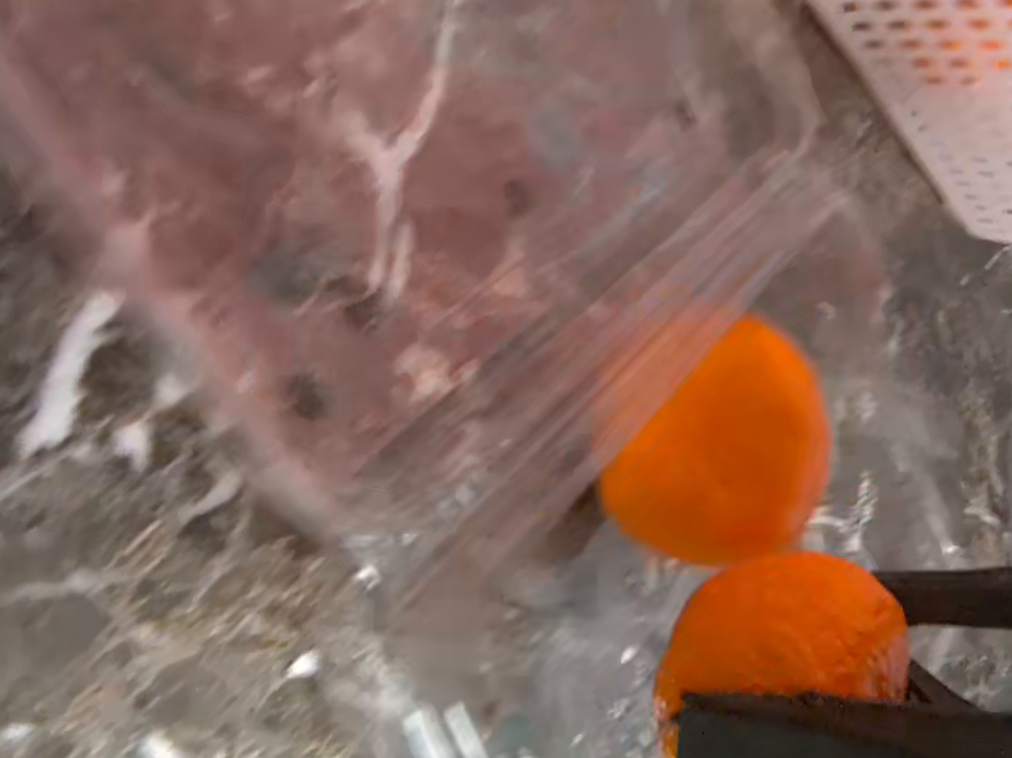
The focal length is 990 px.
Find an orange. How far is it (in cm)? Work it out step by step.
Position in the image: (714, 487)
Edges: (660, 552), (815, 374)
Size in pixels = sqrt((815 - 660)**2 + (552 - 374)**2) = 236 px
Physical size ~ 5.2 cm
Distance = focal length * physical size / size in pixels = 990 * 5.2 / 236 = 21.8 cm
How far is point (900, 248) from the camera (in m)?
0.419
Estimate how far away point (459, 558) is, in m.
0.218
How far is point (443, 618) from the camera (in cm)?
21.4
